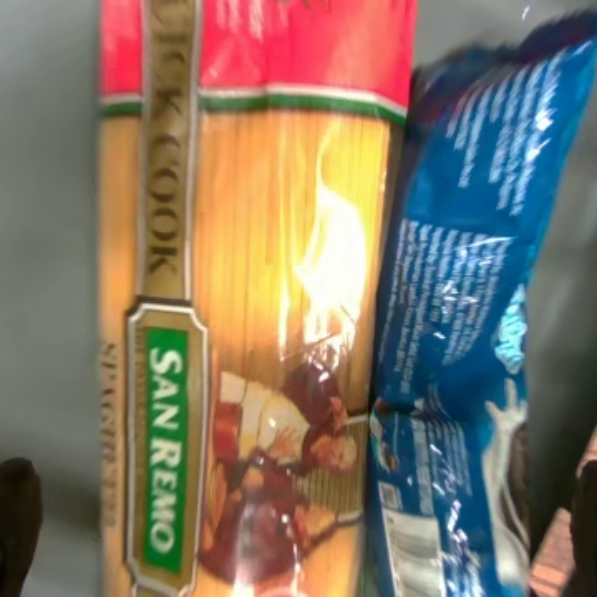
1. Please say distance from gripper finger tip until the blue packet located at <501, 98>. Give it in cm.
9.7 cm
2. Quick one: lateral offset from the jaws to the pasta packet located at <254, 85>? Give it in cm.
1.0 cm left
3. Could you estimate how far the pasta packet located at <254, 85> is from the camera? Give it in cm.
13.0 cm
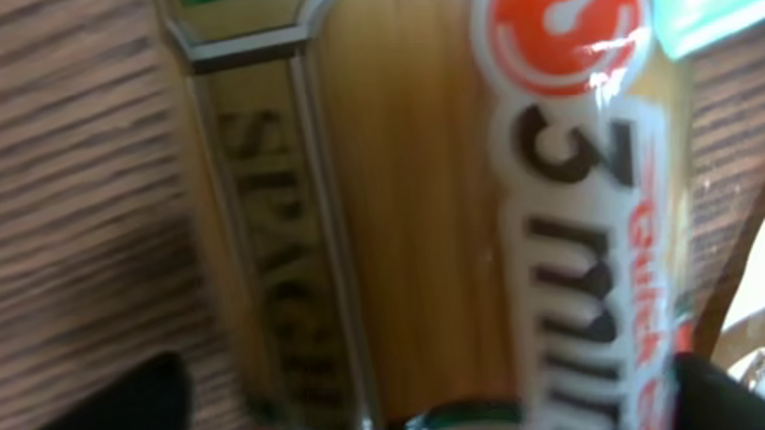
4. Please say distance from gripper finger tip until the packet located at <429, 88>. Give it in cm.
5.6 cm
